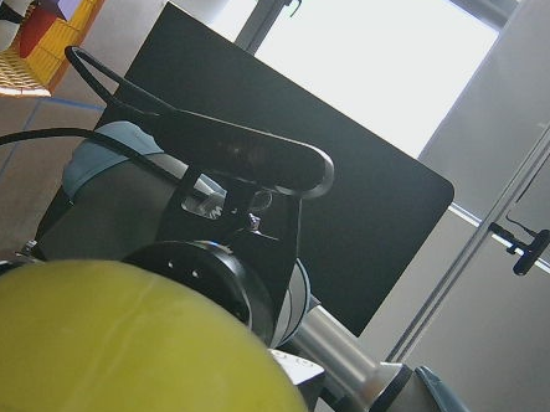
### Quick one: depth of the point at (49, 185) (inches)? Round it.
Roughly 51 in.

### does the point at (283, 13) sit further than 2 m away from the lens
Yes.

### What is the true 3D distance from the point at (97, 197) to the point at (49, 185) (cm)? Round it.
It's about 97 cm.

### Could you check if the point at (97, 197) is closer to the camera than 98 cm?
Yes.

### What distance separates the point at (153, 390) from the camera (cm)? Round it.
12 cm.

